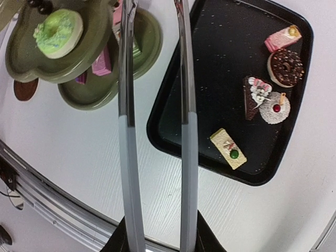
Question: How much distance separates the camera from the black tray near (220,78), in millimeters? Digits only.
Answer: 298

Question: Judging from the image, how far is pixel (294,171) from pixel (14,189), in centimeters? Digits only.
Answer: 73.4

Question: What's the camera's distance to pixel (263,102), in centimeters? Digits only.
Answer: 26.8

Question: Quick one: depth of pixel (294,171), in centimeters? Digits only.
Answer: 27.8

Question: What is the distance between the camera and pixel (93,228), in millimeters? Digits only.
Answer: 353

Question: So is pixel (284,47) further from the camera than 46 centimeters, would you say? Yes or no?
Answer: No.

